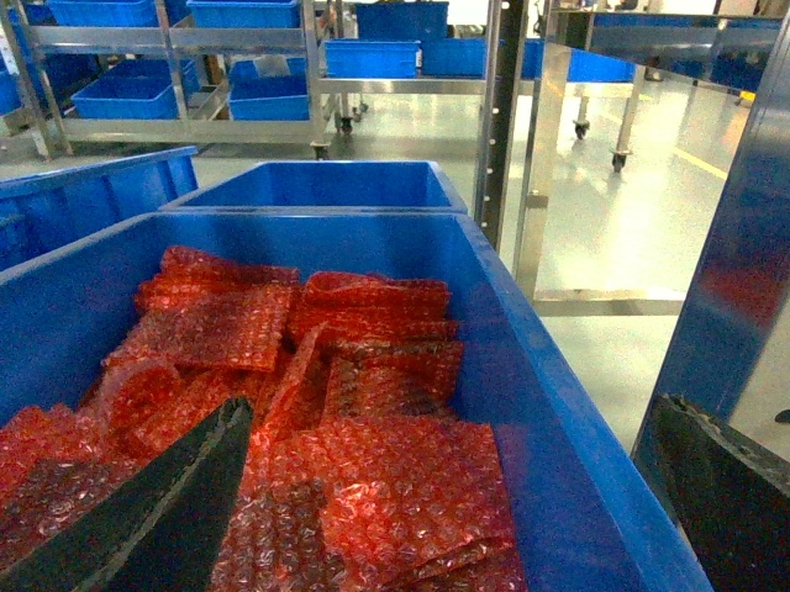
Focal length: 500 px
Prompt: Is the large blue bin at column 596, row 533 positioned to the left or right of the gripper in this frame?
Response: right

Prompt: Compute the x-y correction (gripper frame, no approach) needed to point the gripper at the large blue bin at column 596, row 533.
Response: 0.050 m right and 0.066 m down

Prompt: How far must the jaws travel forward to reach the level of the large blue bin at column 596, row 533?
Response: 0.021 m

